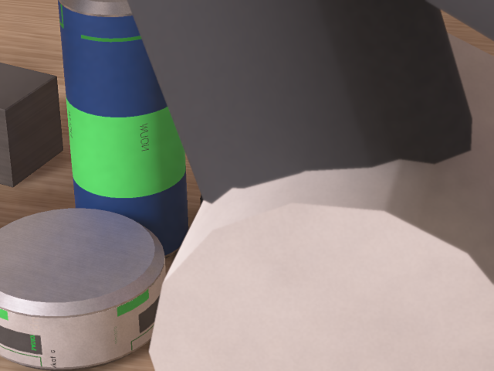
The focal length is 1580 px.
- Tell me the distance from the camera to the can seen at column 77, row 288. I need it in cm.
- 66.3 cm
- Which one is less deep in the scene, pixel column 253, row 355 or pixel column 160, row 103?
- pixel column 253, row 355
- How far away does pixel column 120, row 292 sit from the point where this was shot (cm)?
- 66.1 cm
